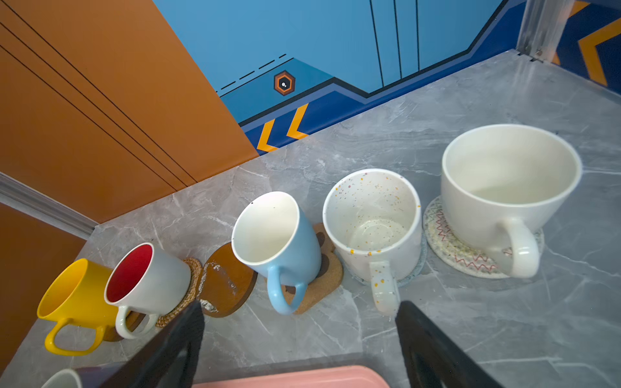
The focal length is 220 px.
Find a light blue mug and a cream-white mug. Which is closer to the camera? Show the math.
Light blue mug: at (277, 222), depth: about 27.9 cm
Cream-white mug: at (512, 170), depth: about 20.7 cm
Depths: 20.7 < 27.9
Closer to the camera: cream-white mug
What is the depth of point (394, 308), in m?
0.166
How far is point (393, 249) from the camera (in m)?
0.178
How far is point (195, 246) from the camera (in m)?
0.430
